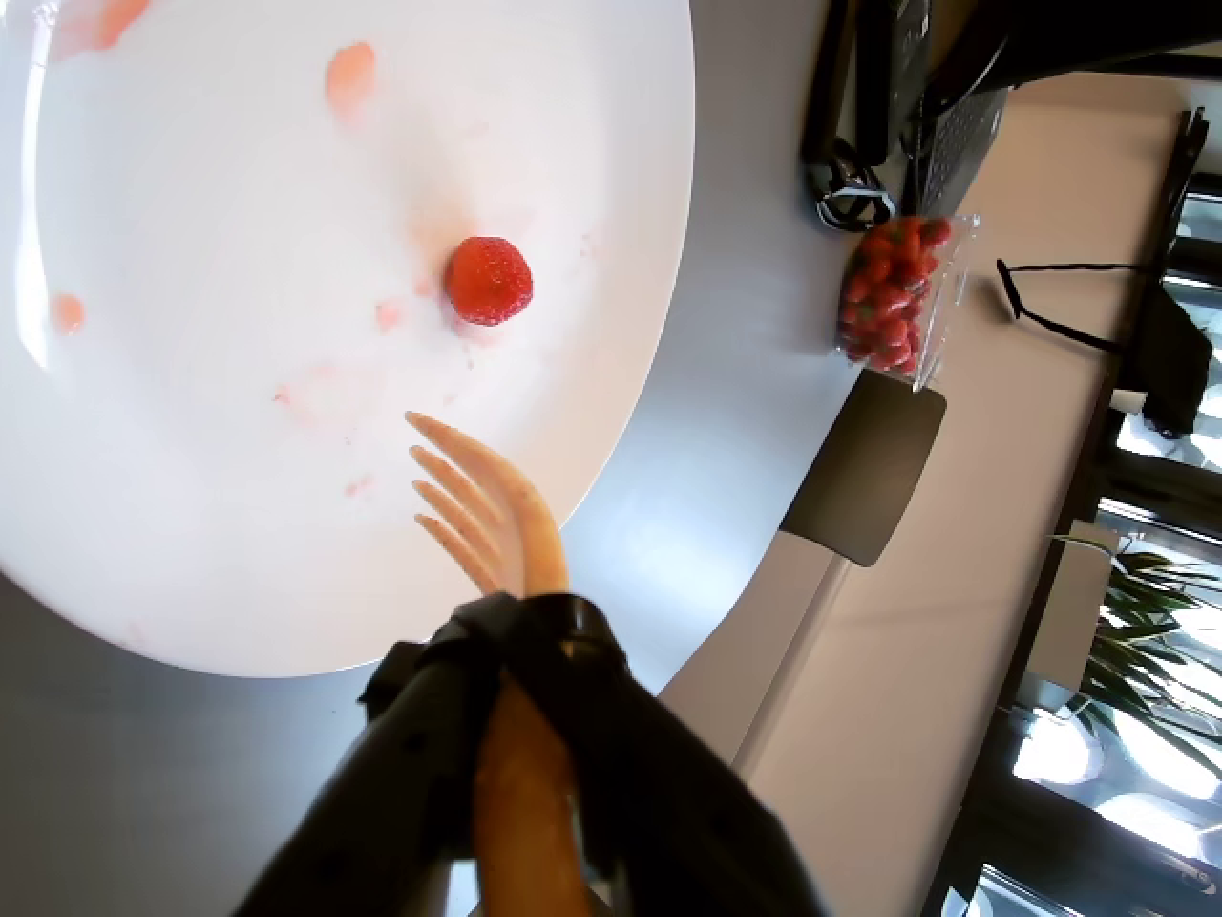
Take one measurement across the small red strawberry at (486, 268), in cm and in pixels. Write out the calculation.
True size ≈ 2.7 cm
Endpoints: (486, 237), (486, 325)
Apparent size = 325 − 237 = 88 px
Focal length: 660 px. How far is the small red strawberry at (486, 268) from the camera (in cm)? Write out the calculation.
Depth = focal length × true size ÷ apparent size = 660 × 2.7 ÷ 88 = 20.3 cm
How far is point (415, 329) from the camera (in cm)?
20.7
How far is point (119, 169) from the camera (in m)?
0.131
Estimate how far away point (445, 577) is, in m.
0.238
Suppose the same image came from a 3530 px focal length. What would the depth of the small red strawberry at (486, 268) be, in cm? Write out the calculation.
Depth = focal length × true size ÷ apparent size = 3530 × 2.7 ÷ 88 = 108.3 cm
